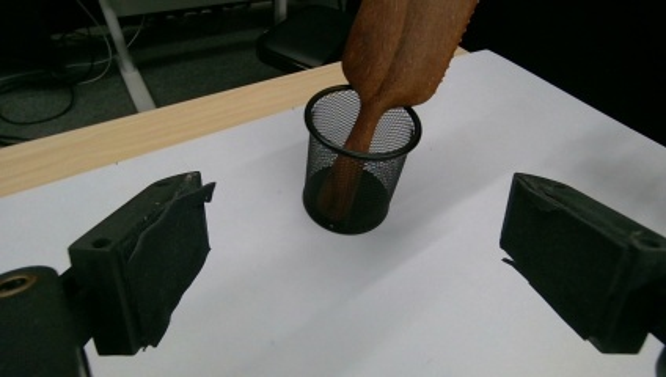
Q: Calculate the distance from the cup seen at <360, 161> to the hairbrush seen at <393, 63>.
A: 8.6 centimetres
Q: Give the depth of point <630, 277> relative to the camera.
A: 6.3 centimetres
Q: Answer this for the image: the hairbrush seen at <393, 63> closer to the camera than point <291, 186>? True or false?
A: true
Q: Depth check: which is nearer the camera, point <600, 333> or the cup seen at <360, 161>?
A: point <600, 333>
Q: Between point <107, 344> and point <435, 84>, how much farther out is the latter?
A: 19.4 centimetres
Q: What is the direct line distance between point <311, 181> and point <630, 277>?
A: 23.5 centimetres
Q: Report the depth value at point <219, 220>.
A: 29.9 centimetres
